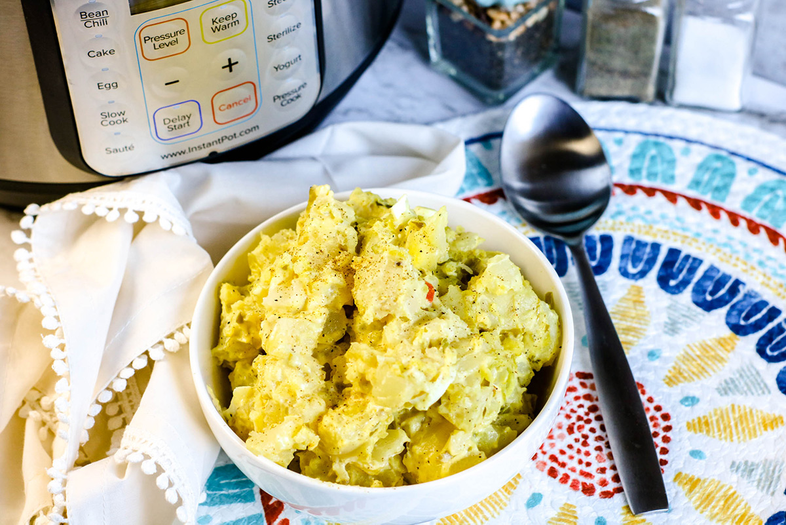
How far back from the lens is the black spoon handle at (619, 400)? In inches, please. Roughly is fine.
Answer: 18 inches
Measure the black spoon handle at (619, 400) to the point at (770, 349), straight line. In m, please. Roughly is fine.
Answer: 0.07 metres
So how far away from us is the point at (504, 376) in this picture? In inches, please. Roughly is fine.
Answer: 16 inches
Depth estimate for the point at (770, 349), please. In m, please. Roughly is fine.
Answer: 0.48 metres
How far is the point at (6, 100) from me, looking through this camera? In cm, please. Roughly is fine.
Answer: 45 centimetres
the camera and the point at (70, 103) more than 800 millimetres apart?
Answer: No
